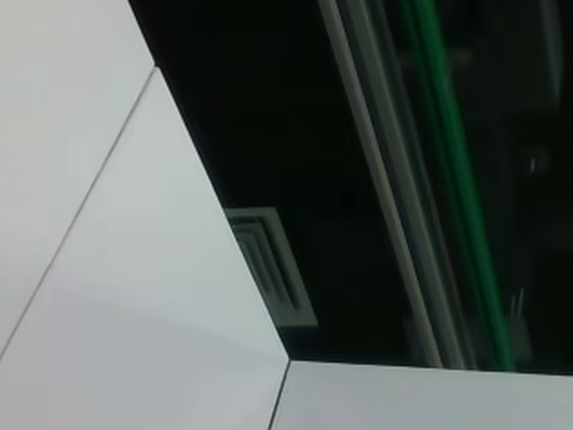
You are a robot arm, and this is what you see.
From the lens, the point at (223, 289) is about 40 inches away.
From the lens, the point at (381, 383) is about 44 inches away.
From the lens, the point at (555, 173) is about 126 inches away.
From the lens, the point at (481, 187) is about 130 inches away.
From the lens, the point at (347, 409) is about 43 inches away.
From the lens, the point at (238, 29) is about 116 inches away.
